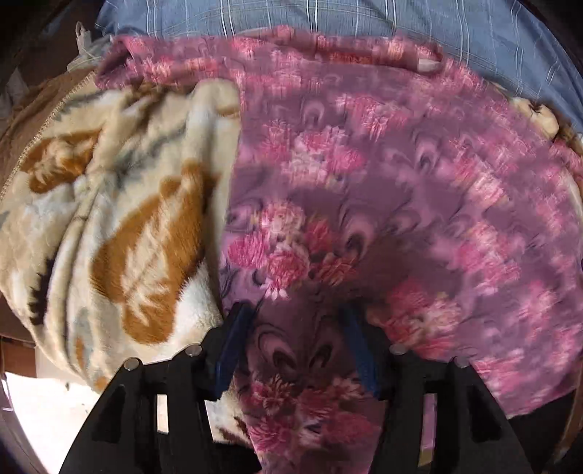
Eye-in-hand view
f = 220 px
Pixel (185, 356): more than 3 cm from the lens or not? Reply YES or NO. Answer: YES.
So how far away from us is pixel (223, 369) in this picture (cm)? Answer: 7.5 cm or so.
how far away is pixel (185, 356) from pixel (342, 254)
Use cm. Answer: They're about 10.7 cm apart.
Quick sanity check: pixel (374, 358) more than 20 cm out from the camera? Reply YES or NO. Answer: NO.
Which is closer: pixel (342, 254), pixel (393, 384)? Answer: Pixel (393, 384) is closest.
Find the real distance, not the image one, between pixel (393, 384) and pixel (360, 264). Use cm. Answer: It comes to 8.7 cm.
